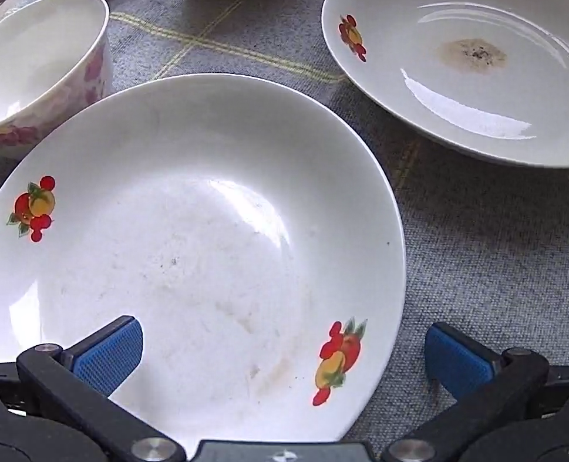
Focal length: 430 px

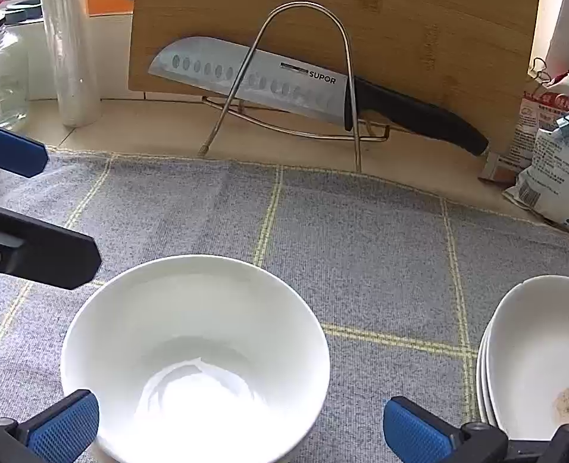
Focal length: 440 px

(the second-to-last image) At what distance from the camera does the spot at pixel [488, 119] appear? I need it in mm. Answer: About 188 millimeters from the camera.
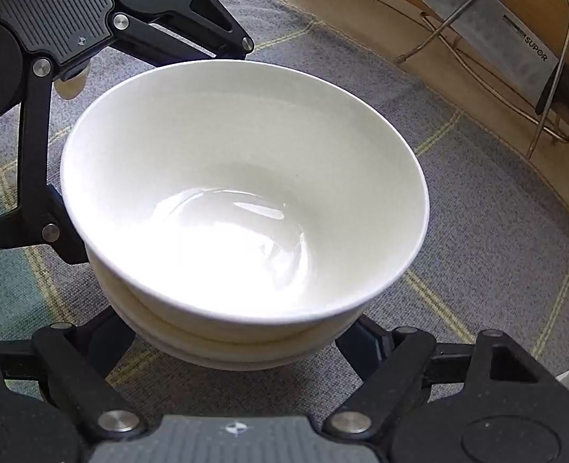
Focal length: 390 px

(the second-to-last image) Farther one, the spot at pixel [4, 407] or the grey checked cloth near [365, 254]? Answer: The grey checked cloth near [365, 254] is the more distant one.
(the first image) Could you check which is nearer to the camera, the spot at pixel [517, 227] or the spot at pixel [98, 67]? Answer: The spot at pixel [517, 227] is closer.
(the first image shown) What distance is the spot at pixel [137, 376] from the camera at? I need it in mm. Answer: About 154 millimeters from the camera.
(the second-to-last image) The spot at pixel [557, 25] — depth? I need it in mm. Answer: It's 366 millimeters away.
